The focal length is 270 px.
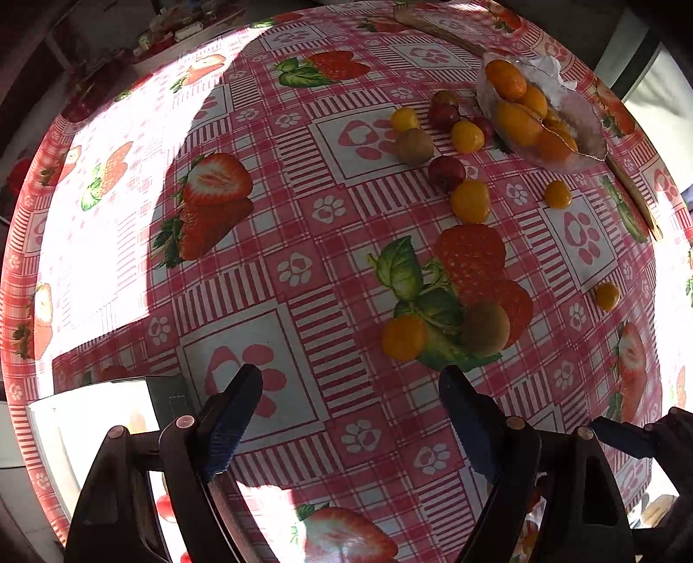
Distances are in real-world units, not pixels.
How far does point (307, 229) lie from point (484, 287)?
0.340 feet

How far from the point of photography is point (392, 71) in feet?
0.60

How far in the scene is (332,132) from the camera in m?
0.16

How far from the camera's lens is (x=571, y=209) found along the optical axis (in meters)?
0.15

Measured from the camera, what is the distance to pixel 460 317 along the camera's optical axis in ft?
0.43

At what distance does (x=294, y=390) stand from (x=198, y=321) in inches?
2.65

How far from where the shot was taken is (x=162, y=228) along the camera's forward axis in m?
0.15

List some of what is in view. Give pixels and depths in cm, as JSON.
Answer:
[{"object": "worktop", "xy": [303, 182], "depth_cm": 15.3}]

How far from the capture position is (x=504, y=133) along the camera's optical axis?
0.14 meters

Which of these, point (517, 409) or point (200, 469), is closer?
point (200, 469)

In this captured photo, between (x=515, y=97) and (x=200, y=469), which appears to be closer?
(x=200, y=469)

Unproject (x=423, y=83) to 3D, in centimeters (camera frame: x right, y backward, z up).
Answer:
(6.7, -17.8, 19.1)

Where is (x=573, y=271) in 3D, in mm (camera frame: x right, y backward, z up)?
(155, -136, 17)

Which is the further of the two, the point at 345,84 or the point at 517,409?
the point at 345,84

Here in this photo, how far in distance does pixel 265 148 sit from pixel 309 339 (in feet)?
0.44

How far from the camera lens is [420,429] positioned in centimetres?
12.0

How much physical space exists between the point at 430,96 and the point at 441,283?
0.547 feet

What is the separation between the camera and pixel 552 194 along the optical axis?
13.7 centimetres
